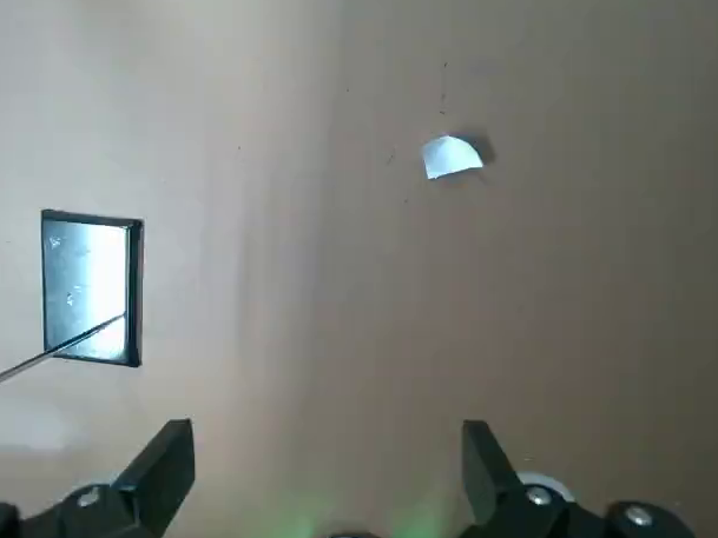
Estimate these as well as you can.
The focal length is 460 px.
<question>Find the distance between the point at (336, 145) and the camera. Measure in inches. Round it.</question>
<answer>It's 23 in away.</answer>
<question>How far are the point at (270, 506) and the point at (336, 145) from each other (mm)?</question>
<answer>approx 532 mm</answer>
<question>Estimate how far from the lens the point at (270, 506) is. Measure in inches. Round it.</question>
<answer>The depth is 27 in.</answer>
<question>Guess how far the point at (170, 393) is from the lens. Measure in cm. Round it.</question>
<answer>65 cm from the camera.</answer>
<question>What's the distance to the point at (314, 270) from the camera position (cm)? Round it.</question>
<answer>Maybe 61 cm.</answer>
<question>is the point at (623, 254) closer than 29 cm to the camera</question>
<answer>no</answer>
